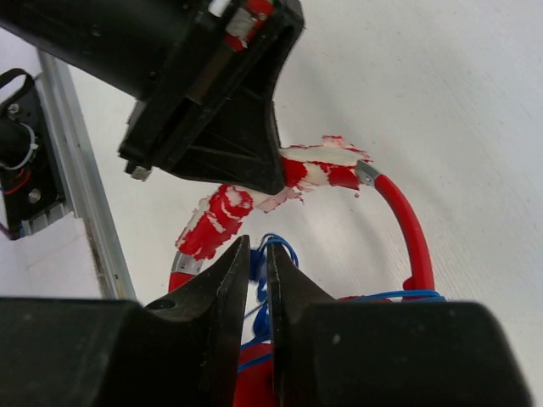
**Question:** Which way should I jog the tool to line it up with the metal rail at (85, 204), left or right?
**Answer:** left

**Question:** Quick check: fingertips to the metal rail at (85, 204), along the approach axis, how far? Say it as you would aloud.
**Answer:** nineteen centimetres

